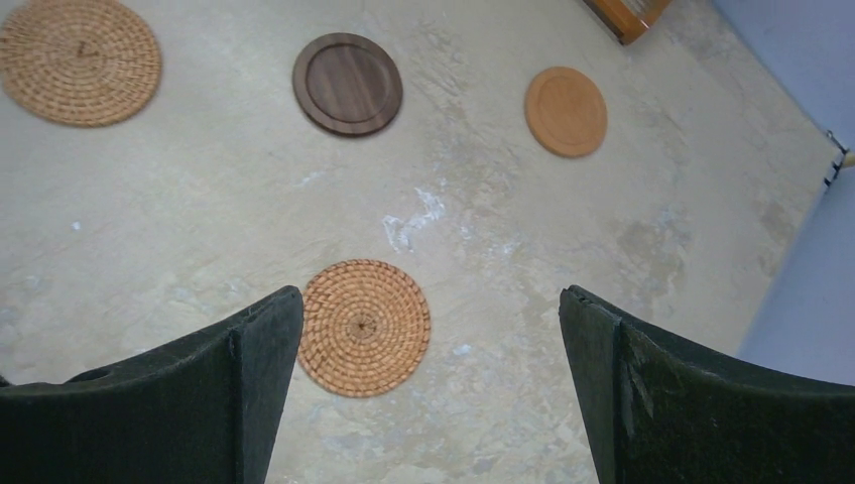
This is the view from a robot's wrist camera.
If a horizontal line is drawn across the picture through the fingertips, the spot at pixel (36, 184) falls above it.
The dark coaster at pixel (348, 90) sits 27 centimetres from the gripper's fingertips.
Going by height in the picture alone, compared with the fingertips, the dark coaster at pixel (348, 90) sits higher.
